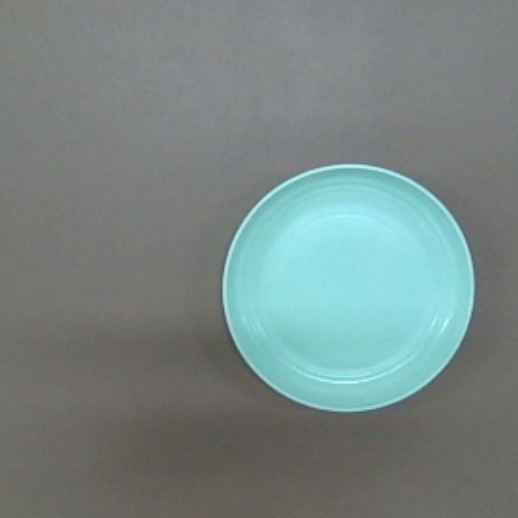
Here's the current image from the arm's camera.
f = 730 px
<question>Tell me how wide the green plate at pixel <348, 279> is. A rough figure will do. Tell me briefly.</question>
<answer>Approximately 197 millimeters.</answer>
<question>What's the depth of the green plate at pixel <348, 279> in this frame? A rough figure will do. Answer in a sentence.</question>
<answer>It's roughly 590 millimeters from the lens.</answer>
